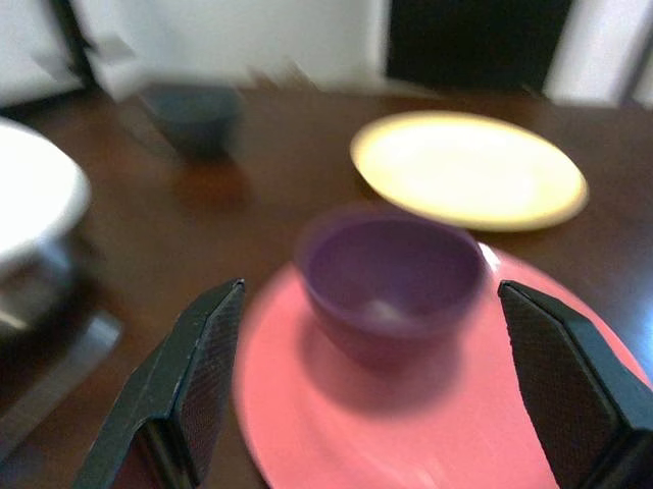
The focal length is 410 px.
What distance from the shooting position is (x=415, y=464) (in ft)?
0.56

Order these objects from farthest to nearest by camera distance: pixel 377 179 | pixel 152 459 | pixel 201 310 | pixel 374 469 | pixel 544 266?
pixel 377 179
pixel 544 266
pixel 374 469
pixel 201 310
pixel 152 459

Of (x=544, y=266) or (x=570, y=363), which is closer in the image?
(x=570, y=363)

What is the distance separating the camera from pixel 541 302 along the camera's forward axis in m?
0.09

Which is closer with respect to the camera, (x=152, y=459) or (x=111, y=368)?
(x=152, y=459)

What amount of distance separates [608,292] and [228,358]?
256 mm

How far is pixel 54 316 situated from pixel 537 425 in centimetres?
25.3

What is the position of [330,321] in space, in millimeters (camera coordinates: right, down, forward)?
(1, 38, 190)

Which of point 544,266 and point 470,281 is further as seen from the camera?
point 544,266

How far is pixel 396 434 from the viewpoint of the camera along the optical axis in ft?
0.60

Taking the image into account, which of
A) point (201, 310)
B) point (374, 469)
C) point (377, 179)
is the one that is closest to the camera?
point (201, 310)

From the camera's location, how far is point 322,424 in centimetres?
18.6

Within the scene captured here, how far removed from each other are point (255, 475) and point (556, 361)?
0.14m

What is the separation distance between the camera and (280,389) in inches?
7.79

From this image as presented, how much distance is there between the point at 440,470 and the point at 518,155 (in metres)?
0.34

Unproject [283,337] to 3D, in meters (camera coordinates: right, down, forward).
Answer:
(-0.024, 0.053, 0.220)

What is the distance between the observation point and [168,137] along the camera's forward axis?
40.6 centimetres

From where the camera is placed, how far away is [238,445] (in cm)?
18.3

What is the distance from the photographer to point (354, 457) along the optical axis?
17.5cm

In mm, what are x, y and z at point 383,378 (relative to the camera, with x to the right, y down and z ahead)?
(28, 70, 206)

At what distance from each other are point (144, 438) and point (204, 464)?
0.01 meters

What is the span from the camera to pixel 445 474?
167 mm

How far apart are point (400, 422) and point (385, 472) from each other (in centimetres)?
2.4
